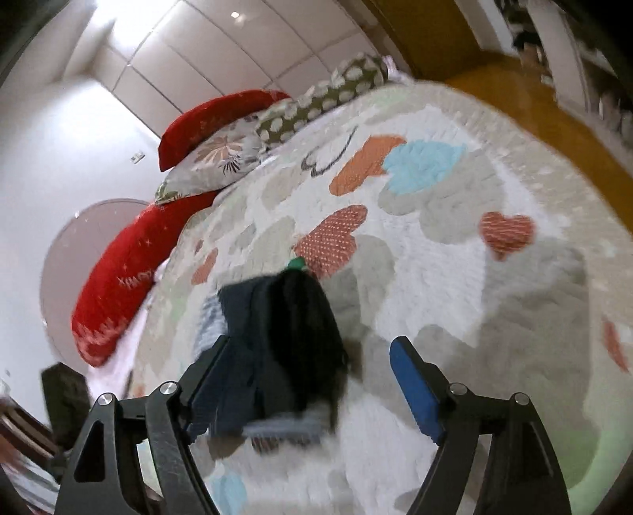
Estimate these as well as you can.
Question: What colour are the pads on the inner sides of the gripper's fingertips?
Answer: Blue

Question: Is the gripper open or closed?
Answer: It is open.

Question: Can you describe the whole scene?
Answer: A bedroom is seen at a tilt, with a bed covered by a patterned quilt and several pillows along one side. A small pile of dark and grey fabric lies on the quilt near the black gripper. A tiled wall and a wooden floor are visible in the background.

Question: Distance between the spot at pixel x=277, y=337 and point x=273, y=412 please
I need it in cm. Number only.
Answer: 5.2

